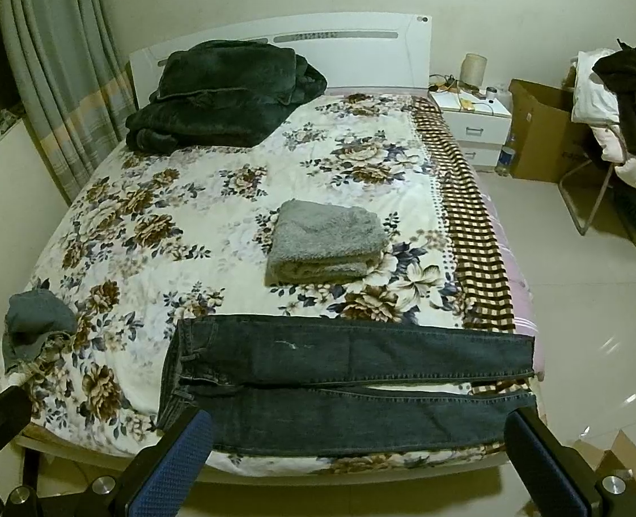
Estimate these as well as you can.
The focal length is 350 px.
* **the spot at (315, 274) camera distance:** 88 centimeters
* **camera depth of the spot at (475, 88):** 184 centimeters
* **d(the spot at (457, 37), the spot at (475, 88)):** 36 centimeters
* **measured distance the spot at (243, 80) to the spot at (315, 274):** 116 centimeters
* **Distance (the spot at (254, 437), the spot at (246, 206)):** 74 centimeters
* **the spot at (254, 437) vs the spot at (304, 503) farther:** the spot at (304, 503)
